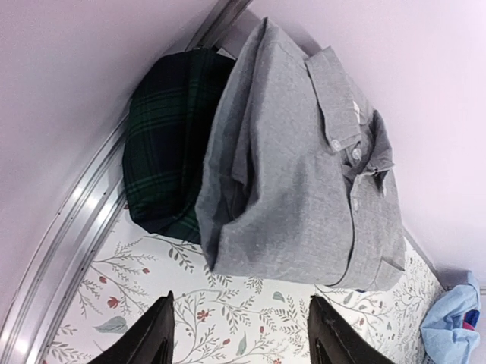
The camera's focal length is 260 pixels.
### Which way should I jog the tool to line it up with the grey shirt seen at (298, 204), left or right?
right

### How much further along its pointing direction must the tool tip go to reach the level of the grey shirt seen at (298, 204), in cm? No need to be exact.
10

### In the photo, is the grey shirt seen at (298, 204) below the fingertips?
no

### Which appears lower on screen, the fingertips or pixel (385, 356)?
pixel (385, 356)

